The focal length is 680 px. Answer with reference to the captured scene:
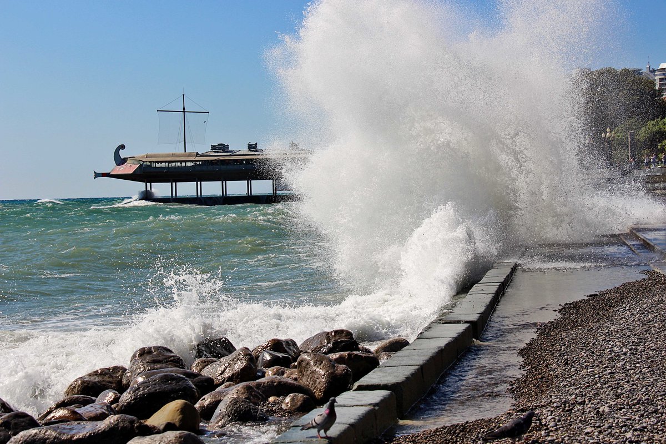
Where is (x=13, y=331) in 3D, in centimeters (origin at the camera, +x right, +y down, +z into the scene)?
(-384, 132, 812)

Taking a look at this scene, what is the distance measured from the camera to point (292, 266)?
1330 centimetres

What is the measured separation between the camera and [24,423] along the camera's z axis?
12.9 ft

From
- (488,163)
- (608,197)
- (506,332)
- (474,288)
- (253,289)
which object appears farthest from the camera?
(608,197)

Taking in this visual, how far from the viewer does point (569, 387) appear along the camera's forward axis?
3.32m

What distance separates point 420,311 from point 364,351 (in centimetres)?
145

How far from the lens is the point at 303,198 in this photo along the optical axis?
67.9 ft

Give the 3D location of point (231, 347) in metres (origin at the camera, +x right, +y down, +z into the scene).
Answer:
(-0.97, 1.20, 6.49)

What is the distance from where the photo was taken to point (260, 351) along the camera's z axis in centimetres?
590

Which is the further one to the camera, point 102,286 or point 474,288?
point 102,286

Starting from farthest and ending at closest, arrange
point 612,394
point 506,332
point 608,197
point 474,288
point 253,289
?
point 608,197 → point 253,289 → point 474,288 → point 506,332 → point 612,394

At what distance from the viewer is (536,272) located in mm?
7891

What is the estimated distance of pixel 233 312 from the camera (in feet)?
25.2

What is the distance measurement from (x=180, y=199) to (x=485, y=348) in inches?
2070

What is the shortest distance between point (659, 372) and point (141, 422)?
266 centimetres

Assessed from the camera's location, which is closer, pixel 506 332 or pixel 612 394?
pixel 612 394

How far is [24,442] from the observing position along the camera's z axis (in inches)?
134

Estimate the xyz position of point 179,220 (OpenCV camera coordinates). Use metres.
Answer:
(-5.92, -0.07, 26.14)

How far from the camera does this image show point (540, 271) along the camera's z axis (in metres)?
7.96

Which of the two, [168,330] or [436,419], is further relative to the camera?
[168,330]

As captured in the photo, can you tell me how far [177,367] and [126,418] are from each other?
2.07 m

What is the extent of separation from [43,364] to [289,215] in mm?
19687

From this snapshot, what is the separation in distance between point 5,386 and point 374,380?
148 inches
